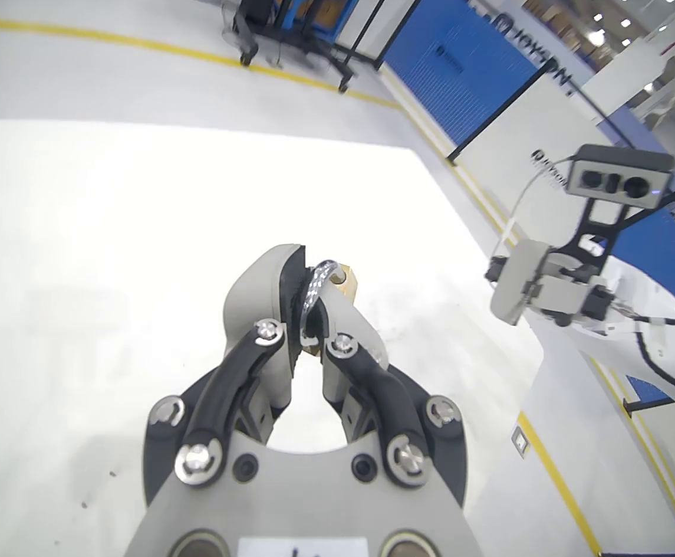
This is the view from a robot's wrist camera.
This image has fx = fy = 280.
(1) the camera and point 382,54 less than 2 metres apart?
Solution: No.
(2) Which one is closer to the lens, point 477,203 or point 555,497, in this image? Tell me briefly.
Solution: It's point 555,497.
(3) How far away does point 152,377 sit from the point where this was shot? Tell me briefly.
Solution: Approximately 0.21 metres.
(4) Need depth of point 415,85 from the camera. Tell me briefly.
Solution: It's 3.18 metres away.
(5) Checking: how far is point 387,123 from my camera right now? Tell me briefly.
Solution: The depth is 2.74 metres.
